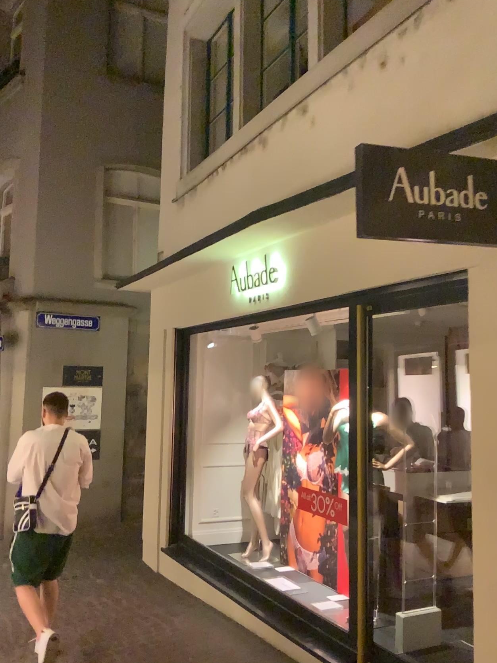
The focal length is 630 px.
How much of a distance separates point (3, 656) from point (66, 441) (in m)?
1.42

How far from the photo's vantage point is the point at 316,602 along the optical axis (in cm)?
422

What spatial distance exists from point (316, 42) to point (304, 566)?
12.1 ft

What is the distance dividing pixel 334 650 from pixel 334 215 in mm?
2627

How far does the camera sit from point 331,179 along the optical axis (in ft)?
12.7

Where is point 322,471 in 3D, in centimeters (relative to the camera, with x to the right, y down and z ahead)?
(53, 101, 458)

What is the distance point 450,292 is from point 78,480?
9.14 ft

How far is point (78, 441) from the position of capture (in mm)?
4445

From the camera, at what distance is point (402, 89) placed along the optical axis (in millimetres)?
3440

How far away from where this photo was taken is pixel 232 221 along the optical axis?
4584 millimetres

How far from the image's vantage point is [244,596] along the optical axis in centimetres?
491

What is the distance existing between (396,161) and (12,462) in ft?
10.4

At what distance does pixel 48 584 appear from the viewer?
4249 millimetres

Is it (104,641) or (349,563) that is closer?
(349,563)

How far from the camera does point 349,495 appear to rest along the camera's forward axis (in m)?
3.92

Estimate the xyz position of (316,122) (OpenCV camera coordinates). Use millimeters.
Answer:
(457, -1403, 4249)

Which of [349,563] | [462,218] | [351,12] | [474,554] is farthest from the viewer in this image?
[351,12]

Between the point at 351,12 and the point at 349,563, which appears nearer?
the point at 349,563

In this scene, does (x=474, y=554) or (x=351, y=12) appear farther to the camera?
(x=351, y=12)

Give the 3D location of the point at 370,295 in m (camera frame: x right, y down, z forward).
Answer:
(0.73, -0.21, 3.79)

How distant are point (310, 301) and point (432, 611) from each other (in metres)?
2.14

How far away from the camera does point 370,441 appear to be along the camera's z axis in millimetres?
3985

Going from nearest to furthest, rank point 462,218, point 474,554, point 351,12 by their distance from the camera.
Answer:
point 462,218, point 474,554, point 351,12
